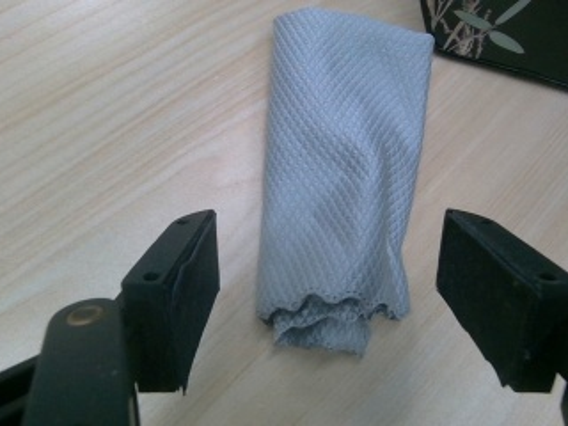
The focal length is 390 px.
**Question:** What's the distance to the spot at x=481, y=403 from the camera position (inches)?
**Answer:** 5.8 inches

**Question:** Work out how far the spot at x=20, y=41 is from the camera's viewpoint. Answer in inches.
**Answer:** 6.5 inches

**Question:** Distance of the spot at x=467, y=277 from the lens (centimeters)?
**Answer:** 8.6 centimeters

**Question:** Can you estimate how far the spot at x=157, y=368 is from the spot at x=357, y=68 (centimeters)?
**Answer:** 14.5 centimeters

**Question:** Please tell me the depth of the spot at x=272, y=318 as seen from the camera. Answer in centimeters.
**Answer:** 13.4 centimeters

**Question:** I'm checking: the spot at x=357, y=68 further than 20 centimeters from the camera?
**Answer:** no

